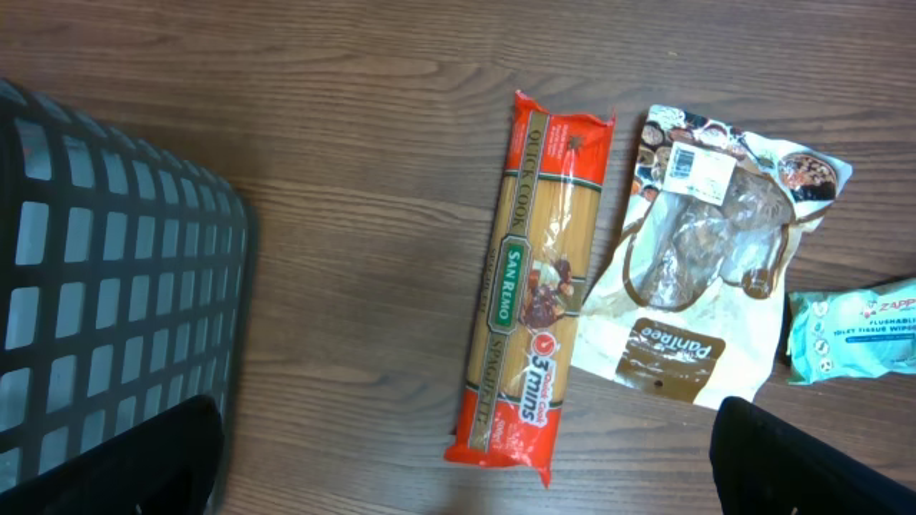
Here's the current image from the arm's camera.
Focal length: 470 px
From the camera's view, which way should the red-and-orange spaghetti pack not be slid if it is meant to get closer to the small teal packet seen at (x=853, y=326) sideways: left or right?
Left.

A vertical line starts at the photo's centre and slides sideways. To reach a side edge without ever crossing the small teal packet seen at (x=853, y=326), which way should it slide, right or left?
Left.

